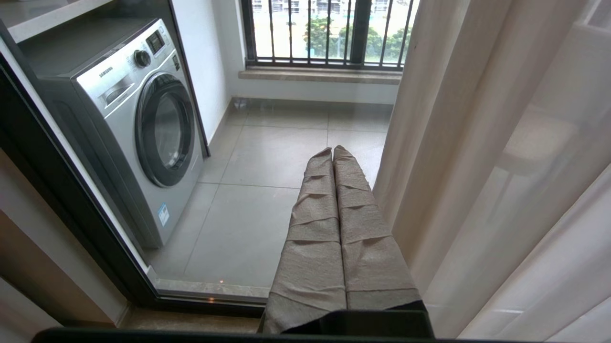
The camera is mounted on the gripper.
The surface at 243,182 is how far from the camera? approximately 1592 mm
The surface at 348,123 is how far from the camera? approximately 1903 mm
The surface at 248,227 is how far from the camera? approximately 1414 mm
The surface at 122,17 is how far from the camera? approximately 1134 mm
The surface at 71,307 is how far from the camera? approximately 972 mm
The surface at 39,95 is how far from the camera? approximately 646 mm
